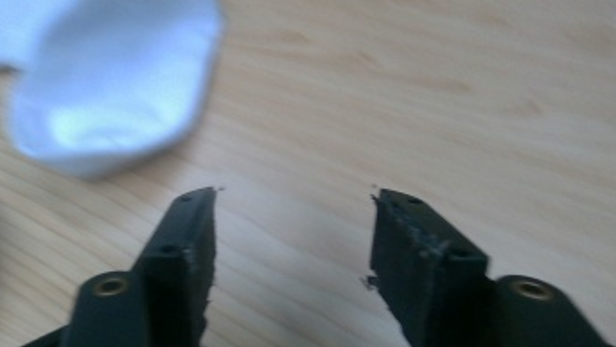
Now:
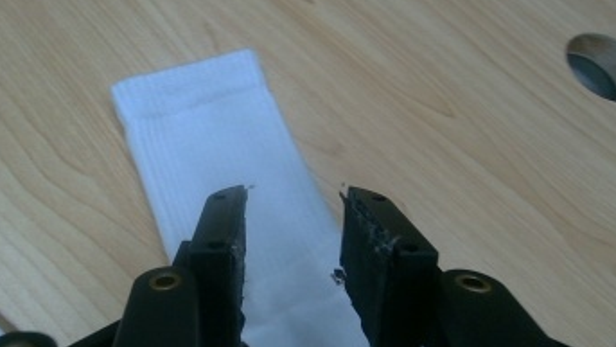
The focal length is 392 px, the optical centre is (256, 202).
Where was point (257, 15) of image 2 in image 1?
out of view
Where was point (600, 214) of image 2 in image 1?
out of view
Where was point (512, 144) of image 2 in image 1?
out of view
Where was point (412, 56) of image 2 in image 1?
out of view
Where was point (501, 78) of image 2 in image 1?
out of view
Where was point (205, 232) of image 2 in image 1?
on the gripper
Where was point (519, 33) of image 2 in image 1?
out of view
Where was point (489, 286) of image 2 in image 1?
on the gripper
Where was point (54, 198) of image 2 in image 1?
out of view
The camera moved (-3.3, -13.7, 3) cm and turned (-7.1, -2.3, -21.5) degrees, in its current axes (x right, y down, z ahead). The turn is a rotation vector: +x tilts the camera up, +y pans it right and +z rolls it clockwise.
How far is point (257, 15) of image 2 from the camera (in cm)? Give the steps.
In image 1: out of view, so can't triangulate
Estimated depth ≈ 21.0 cm
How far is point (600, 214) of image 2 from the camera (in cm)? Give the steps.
In image 1: out of view, so can't triangulate
Estimated depth ≈ 18.9 cm
